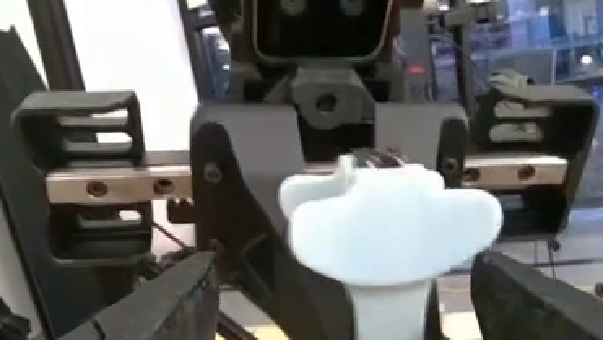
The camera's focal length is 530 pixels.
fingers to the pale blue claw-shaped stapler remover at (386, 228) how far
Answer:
0.9 inches.
